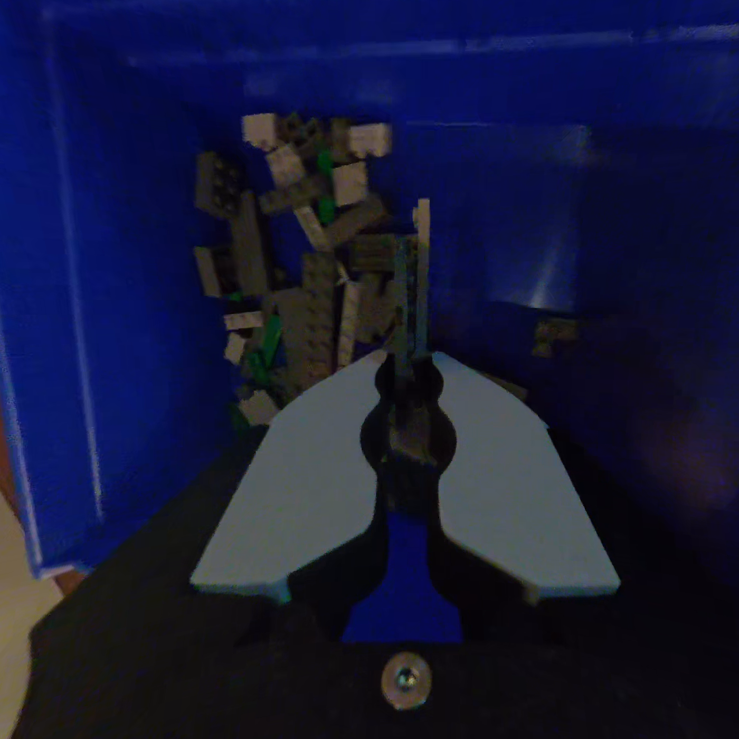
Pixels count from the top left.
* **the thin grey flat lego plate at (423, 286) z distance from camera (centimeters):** 12.8
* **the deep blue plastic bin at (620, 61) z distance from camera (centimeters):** 10.9
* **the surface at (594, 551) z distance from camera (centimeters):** 6.3
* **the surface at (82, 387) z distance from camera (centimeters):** 18.3
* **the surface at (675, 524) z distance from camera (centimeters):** 15.6
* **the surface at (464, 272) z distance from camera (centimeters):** 17.6
